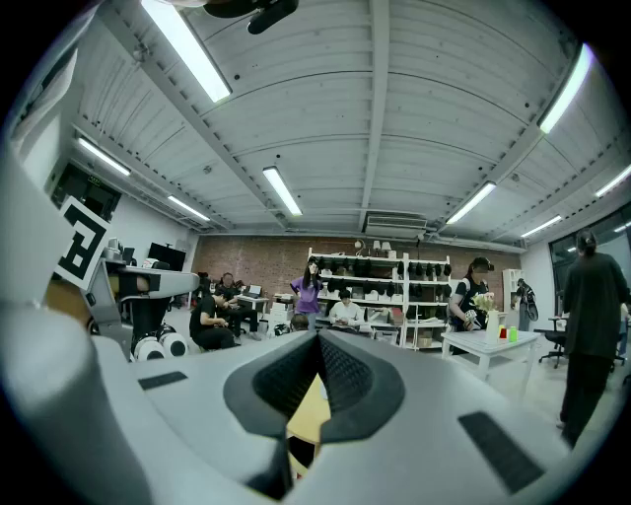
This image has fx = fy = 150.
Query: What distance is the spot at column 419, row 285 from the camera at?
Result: 2526mm
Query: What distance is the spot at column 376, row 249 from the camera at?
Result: 2951mm
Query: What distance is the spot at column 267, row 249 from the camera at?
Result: 4097mm
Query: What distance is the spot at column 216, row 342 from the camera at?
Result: 1552mm
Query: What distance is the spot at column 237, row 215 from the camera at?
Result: 3851mm
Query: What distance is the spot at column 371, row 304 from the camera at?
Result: 2796mm
